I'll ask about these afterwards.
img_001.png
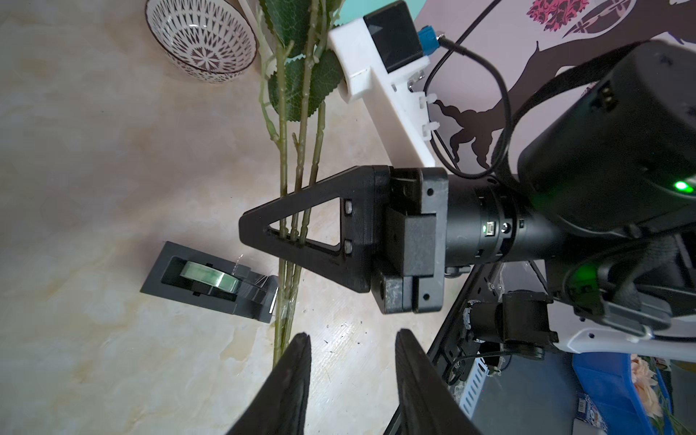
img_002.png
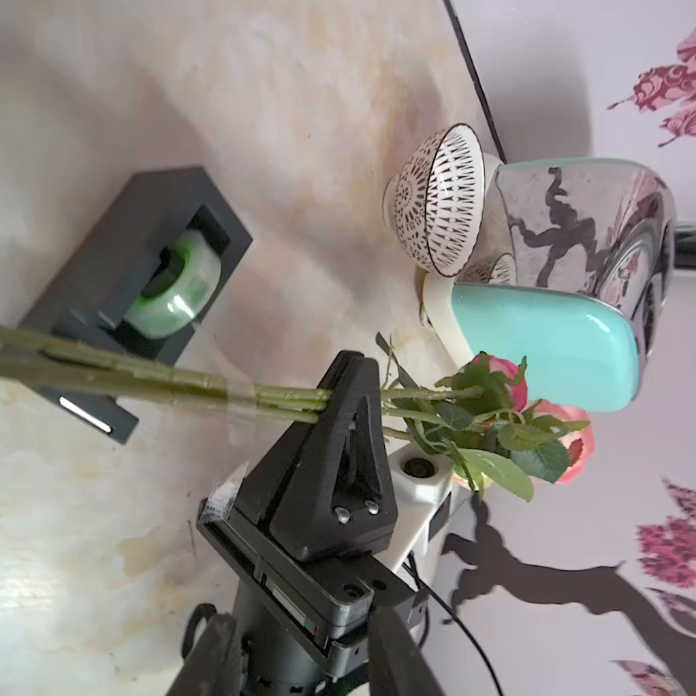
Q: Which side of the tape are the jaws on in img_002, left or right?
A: right
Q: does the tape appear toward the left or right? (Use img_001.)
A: left
